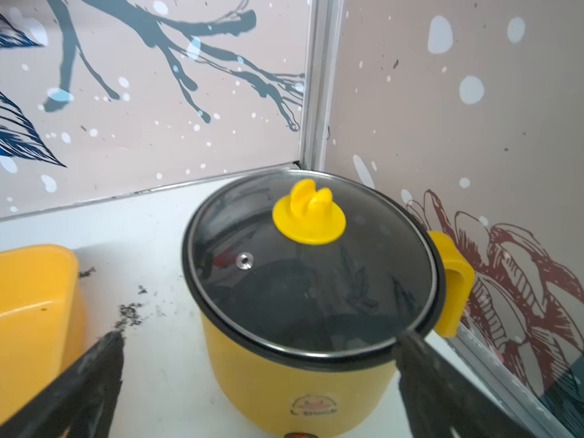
Distance and direction, both horizontal and vertical, from the gripper's aim to the yellow pot near column 310, row 400? Tell me briefly.
Move the gripper 28 millimeters right and 83 millimeters down.
In the direction the fingers point, how far is the yellow pot near column 310, row 400 ahead of the jaws? Tell me briefly.
Roughly 28 millimeters ahead of the tips.
